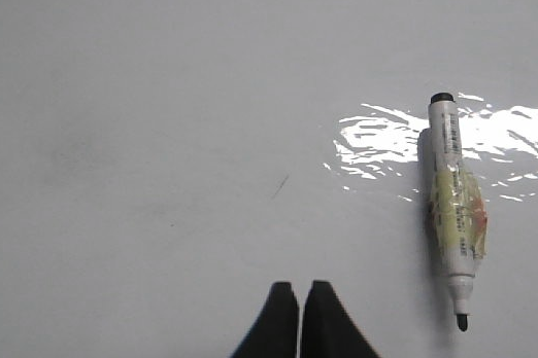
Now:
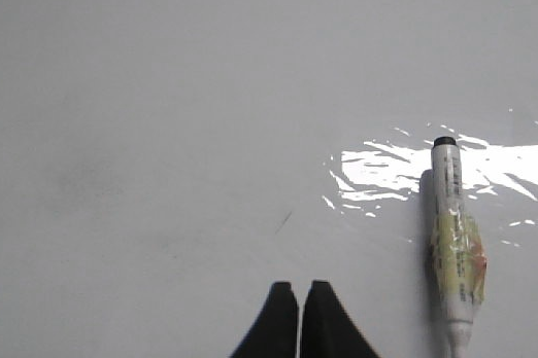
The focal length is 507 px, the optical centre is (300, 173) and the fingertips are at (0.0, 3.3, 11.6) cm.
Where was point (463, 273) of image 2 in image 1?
[464, 227]
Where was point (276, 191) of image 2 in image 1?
[272, 157]
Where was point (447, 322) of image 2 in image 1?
[448, 276]
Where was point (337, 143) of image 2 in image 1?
[333, 106]
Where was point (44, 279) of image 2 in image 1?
[43, 253]
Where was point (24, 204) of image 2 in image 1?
[18, 179]
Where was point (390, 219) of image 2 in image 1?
[388, 179]
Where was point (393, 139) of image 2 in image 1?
[390, 100]
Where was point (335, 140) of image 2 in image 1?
[331, 103]
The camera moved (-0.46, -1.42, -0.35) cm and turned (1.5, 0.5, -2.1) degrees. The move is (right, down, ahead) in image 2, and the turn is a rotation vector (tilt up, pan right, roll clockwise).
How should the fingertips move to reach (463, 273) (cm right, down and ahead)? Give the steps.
In image 1: (464, 227)
Lens distortion: small
With the camera's turn undone = (464, 227) rotated by (-1.5, -0.5, 2.1) degrees = (457, 246)
Shift in y = 246 − 273 = -27 px
Pixels from centre = 246 − 173 = 73 px
Depth = (focal length × move down − pixels from centre × move ahead) / shift = (507 × (-1.42) − 73 × (-0.35)) / (-27) = (-719.94 − (-25.55)) / (-27) = -694.39 / (-27) = 25.7 cm
Right of the camera = (x − centre x) × depth / focal length = (463 − 300) × 25.7 / 507 = 8.3 cm
Down from the camera = (y − centre y) × depth / focal length = (273 − 173) × 25.7 / 507 = 5.1 cm
Offset = (right, down, depth) − fingertips = (8.3, 5.1, 25.7) − (0.0, 3.3, 11.6) = (8.3, 1.8, 14.1) cm
Between the fingers? no
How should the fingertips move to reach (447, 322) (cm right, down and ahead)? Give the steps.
In image 1: (448, 276)
Lens distortion: small
With the camera's turn undone = (448, 276) rotated by (-1.5, -0.5, 2.1) degrees = (440, 295)
Shift in y = 295 − 322 = -27 px
Pixels from centre = 295 − 173 = 122 px
Depth = (focal length × move down − pixels from centre × move ahead) / shift = (507 × (-1.42) − 122 × (-0.35)) / (-27) = (-719.94 − (-42.7)) / (-27) = -677.24 / (-27) = 25.1 cm
Right of the camera = (x − centre x) × depth / focal length = (447 − 300) × 25.1 / 507 = 7.3 cm
Down from the camera = (y − centre y) × depth / focal length = (322 − 173) × 25.1 / 507 = 7.4 cm
Offset = (right, down, depth) − fingertips = (7.3, 7.4, 25.1) − (0.0, 3.3, 11.6) = (7.3, 4.1, 13.5) cm
Between the fingers? no
